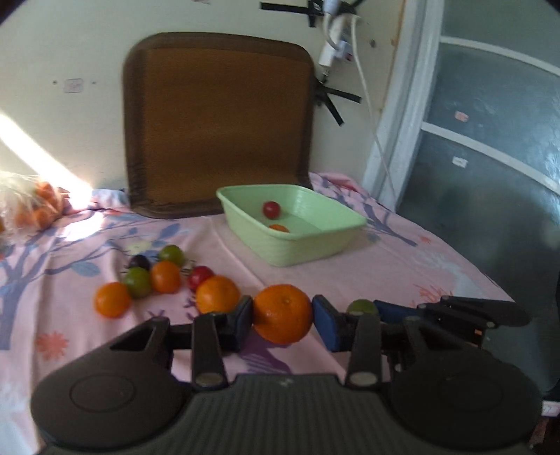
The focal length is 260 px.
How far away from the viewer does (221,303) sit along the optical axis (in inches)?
8.09

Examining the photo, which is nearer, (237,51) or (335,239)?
(335,239)

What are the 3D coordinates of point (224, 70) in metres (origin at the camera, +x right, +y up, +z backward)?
(-0.110, 0.302, -0.383)

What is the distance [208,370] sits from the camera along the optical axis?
0.062 meters

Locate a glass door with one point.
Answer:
[490,140]

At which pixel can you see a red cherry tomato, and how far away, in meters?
(271, 209), 0.416 meters

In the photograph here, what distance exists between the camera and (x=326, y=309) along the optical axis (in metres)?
0.125

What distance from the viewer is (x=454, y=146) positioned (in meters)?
0.527

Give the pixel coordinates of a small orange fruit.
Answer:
(279, 228)

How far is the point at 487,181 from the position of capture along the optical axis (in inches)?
18.68

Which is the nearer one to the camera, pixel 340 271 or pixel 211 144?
pixel 340 271

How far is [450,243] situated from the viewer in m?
0.604

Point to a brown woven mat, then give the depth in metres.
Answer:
[217,119], 0.427 metres

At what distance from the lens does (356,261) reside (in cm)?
36.3

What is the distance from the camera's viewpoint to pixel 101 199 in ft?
1.174

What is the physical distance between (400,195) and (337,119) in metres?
0.278

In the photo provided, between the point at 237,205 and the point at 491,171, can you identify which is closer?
the point at 237,205

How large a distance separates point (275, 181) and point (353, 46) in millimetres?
341

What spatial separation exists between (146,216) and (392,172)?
0.646m

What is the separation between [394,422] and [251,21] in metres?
0.563

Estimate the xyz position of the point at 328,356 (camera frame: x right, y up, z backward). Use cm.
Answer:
(3.6, -9.8, -20.4)
